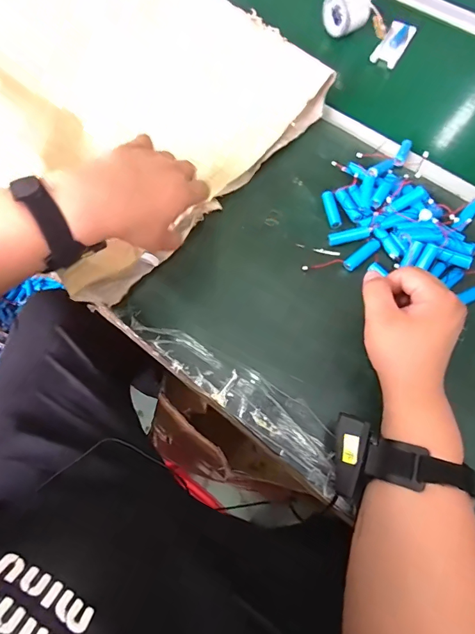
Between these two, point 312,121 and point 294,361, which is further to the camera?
point 312,121

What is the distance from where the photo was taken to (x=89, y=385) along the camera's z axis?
0.61m

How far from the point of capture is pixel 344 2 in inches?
23.88

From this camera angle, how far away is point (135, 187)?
33.6cm

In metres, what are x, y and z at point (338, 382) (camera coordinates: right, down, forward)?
(0.114, 0.074, 0.442)

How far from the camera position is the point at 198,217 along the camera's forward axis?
50.2 centimetres

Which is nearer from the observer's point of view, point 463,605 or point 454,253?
point 463,605

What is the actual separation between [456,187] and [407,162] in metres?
0.07

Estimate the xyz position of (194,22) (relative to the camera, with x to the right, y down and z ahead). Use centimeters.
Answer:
(-7.2, -49.4, 65.9)

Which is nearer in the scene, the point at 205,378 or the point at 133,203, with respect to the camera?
the point at 133,203

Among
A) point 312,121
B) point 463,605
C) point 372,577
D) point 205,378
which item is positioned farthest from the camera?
point 312,121

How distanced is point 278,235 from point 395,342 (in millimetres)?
217

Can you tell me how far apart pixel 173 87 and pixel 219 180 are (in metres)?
0.32

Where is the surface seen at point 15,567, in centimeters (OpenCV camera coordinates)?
(-13.1, 14.8, 23.1)

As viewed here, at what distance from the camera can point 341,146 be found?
54.4 centimetres

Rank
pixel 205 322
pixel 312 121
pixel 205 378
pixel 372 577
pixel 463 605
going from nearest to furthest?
pixel 463 605 < pixel 372 577 < pixel 205 378 < pixel 205 322 < pixel 312 121

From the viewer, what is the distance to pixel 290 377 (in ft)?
1.50

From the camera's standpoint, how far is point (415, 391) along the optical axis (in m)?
0.34

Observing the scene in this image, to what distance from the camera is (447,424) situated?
33.6 cm

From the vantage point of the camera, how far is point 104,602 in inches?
9.65

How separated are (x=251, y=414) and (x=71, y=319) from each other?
0.39 m

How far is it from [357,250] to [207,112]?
44.7cm

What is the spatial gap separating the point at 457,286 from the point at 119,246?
0.40m
